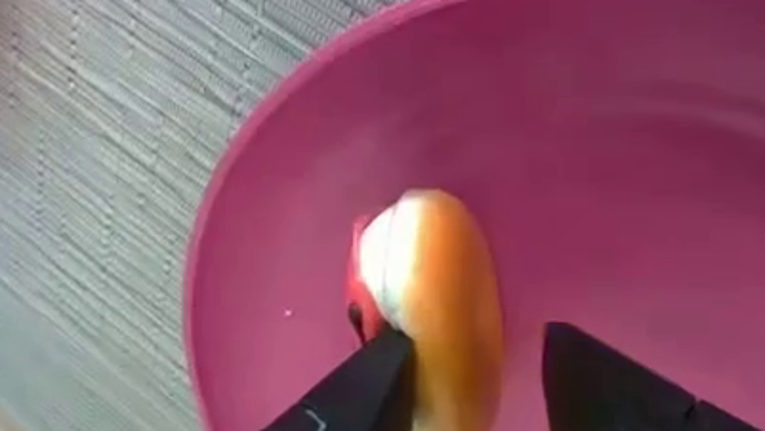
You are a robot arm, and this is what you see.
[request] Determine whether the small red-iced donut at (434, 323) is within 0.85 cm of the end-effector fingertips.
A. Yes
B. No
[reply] B
